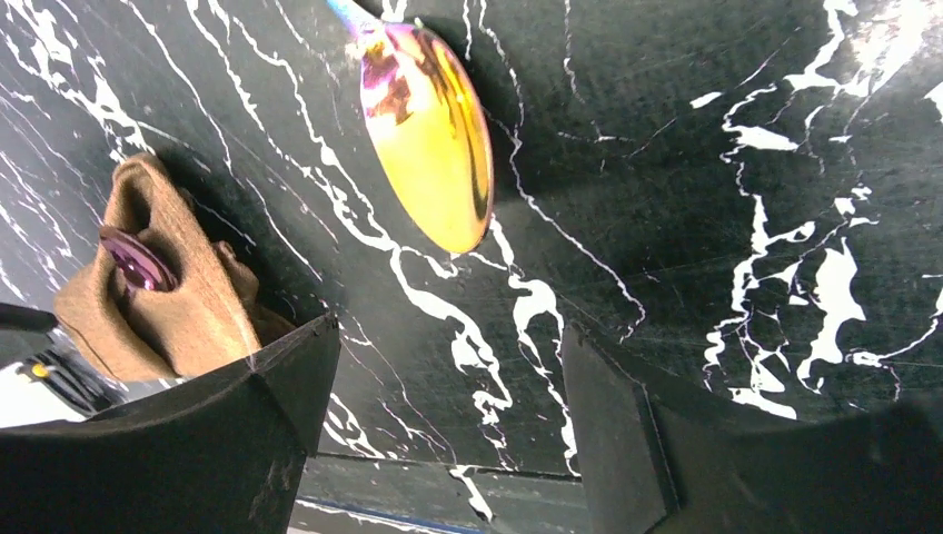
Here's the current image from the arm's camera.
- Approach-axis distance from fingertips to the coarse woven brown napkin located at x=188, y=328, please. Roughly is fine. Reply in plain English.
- Along where the gripper points, the separation between its tips and the coarse woven brown napkin is 7 centimeters.
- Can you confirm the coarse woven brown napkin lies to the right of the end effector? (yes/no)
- No.
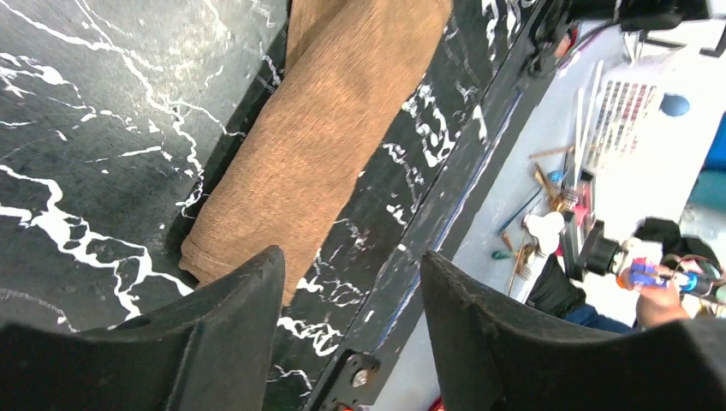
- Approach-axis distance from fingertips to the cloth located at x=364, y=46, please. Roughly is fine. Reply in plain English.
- Along where the gripper points, the separation between its tips and the cloth located at x=364, y=46 is 11 centimeters.
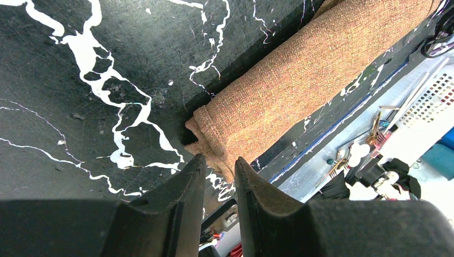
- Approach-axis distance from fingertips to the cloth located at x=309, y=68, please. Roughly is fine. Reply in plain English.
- Along where the gripper points, the separation between its tips and the cloth located at x=309, y=68 is 4 centimeters.
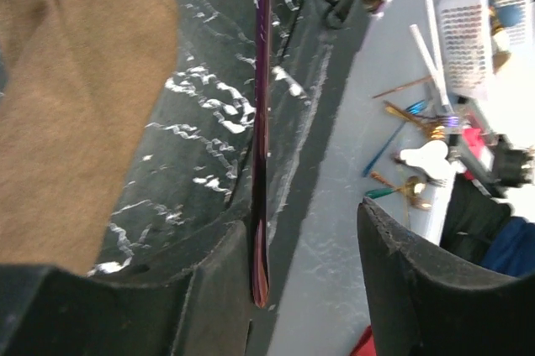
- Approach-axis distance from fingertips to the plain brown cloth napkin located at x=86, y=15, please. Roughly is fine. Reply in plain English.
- Along where the gripper points, the separation between its tips and the plain brown cloth napkin is 15 centimeters.
